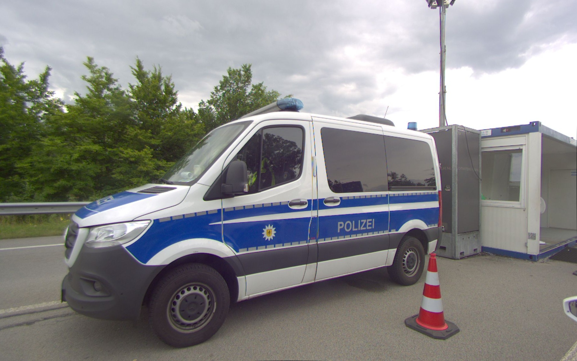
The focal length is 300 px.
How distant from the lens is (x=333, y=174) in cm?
354

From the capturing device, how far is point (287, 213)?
320cm

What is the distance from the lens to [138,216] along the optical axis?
2.48 m

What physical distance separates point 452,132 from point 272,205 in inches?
186

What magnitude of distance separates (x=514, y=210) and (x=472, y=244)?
1.09m

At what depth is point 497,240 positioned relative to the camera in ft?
21.9

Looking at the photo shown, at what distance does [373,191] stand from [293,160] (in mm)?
1189

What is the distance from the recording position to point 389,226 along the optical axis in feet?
13.0

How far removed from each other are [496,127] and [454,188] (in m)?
1.85

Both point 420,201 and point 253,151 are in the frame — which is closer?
point 420,201

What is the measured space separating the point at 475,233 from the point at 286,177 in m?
5.57

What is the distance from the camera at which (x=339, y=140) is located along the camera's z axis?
3.57 meters

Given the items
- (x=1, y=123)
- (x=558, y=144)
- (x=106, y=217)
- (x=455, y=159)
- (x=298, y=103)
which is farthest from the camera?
(x=1, y=123)

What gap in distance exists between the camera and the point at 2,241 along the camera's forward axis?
658cm

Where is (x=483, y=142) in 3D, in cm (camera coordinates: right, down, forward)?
(449, -90, 691)

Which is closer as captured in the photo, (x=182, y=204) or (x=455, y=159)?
(x=182, y=204)

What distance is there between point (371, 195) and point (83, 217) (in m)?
3.23

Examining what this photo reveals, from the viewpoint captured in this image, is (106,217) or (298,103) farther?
(298,103)

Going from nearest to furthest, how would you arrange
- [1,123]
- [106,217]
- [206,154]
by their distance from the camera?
[106,217] → [206,154] → [1,123]

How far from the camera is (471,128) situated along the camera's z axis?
264 inches

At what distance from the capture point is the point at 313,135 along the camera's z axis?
3.50m

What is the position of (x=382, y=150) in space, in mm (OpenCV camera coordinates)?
(1310, -440, 4207)

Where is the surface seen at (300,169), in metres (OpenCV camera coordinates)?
(0.12, -0.15, 3.39)
